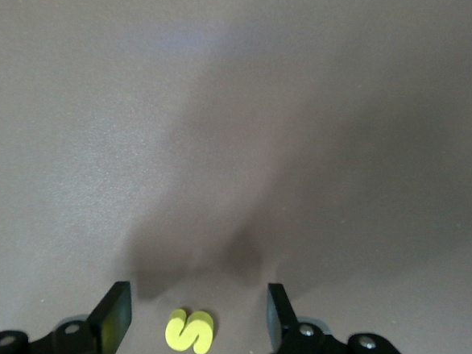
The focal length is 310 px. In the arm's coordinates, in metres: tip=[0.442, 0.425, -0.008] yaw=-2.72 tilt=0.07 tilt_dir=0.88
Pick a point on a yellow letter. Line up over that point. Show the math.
Yellow letter: at (183, 335)
Going straight down, the gripper lands at: (201, 296)
Error right in the picture ≈ -0.009 m
Error up in the picture ≈ -0.017 m
Picture right, in the arm's axes = (cos(yaw), sin(yaw)) = (cos(-2.72), sin(-2.72)) = (-0.912, -0.409)
Picture up, in the arm's axes = (-sin(yaw), cos(yaw)) = (0.409, -0.912)
Move = error right · picture right + error up · picture up = -0.009 · (-0.912, -0.409) + (-0.017) · (0.409, -0.912) = (0.001, 0.019) m
Goal = tip + move = (0.442, 0.425) + (0.001, 0.019) = (0.443, 0.444) m
Distance to move = √(0.001² + 0.019²) = 0.019 m
Lined up before moving (within 0.02 m)? 0.019 < 0.02, so yes
